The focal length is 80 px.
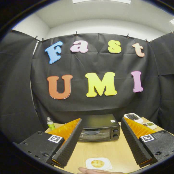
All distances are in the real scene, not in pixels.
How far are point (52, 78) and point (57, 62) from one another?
24.9cm

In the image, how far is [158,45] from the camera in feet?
2.267

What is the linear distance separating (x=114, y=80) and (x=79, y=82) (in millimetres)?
400

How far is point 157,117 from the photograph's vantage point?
78.9cm

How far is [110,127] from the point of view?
0.414 m

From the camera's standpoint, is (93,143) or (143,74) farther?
(143,74)

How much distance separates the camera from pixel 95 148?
39.4 centimetres

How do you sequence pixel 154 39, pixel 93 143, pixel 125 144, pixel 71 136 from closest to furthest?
pixel 71 136
pixel 125 144
pixel 93 143
pixel 154 39

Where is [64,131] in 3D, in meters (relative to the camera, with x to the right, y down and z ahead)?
(-0.037, 0.071, 0.094)

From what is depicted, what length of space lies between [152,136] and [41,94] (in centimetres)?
101.9

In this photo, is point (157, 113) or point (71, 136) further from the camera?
point (157, 113)

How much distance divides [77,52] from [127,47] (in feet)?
2.306

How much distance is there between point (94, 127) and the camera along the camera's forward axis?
0.436 m

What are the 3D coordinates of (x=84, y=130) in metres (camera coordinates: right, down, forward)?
(-0.029, 0.313, 0.431)

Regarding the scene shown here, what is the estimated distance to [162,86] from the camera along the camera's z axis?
2.500 feet

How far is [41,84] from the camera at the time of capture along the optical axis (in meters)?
0.870

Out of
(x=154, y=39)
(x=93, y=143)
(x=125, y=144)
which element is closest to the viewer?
(x=125, y=144)

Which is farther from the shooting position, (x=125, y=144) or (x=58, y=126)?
(x=58, y=126)

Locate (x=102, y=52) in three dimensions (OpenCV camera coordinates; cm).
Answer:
(17.7, -50.5, 91.6)

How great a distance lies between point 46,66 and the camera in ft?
2.995

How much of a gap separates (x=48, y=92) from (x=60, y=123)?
0.439 meters

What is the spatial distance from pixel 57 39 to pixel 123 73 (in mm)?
1120

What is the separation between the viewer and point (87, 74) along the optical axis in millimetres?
906
